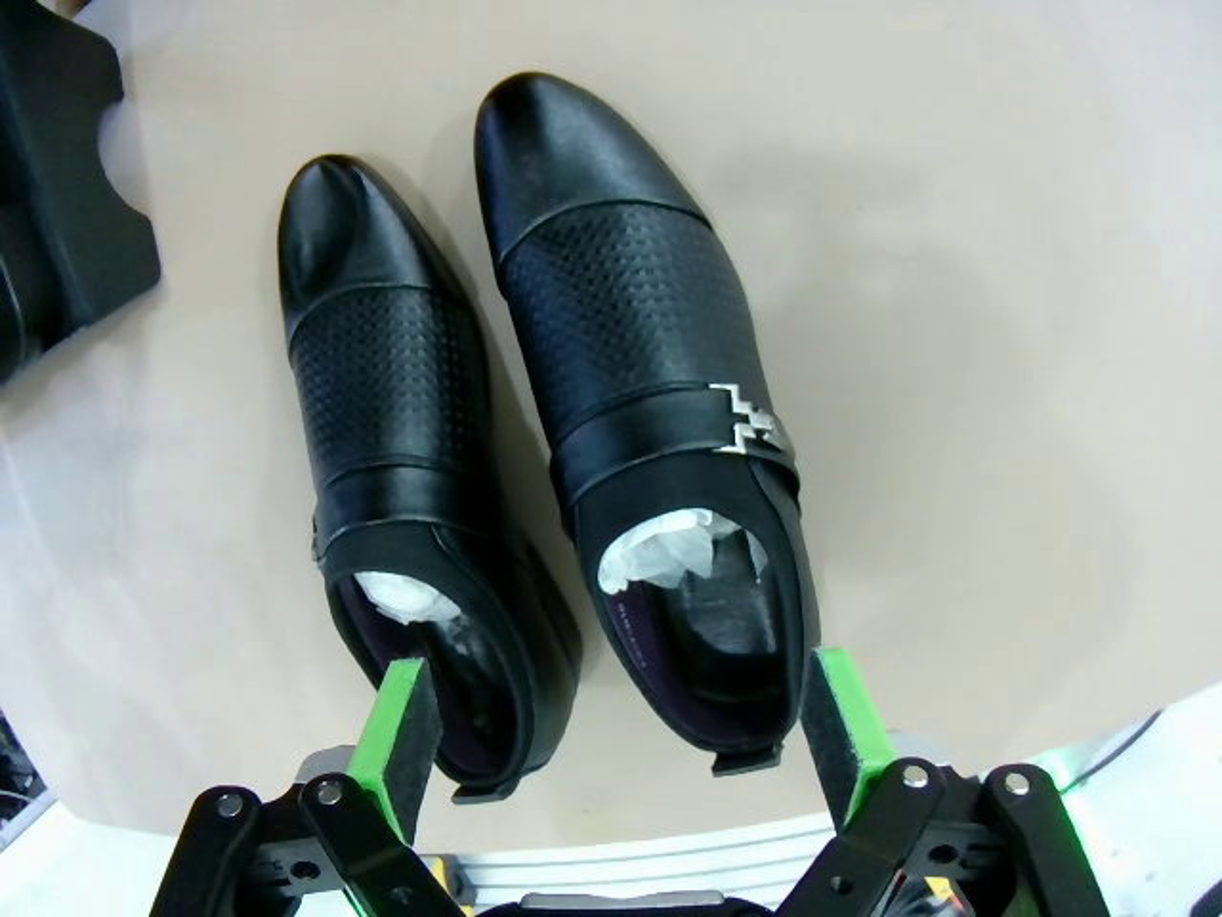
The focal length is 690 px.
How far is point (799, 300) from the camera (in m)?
0.273
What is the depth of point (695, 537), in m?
0.253
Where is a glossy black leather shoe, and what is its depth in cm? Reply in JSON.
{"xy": [430, 574], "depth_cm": 22.9}
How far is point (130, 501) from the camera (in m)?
0.358
